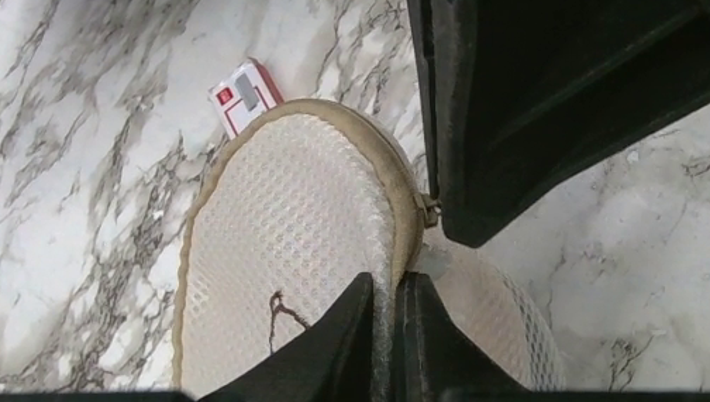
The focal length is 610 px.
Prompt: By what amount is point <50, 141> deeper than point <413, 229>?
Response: 333 mm

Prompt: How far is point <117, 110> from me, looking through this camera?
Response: 457 mm

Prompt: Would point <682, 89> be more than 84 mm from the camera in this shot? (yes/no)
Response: yes

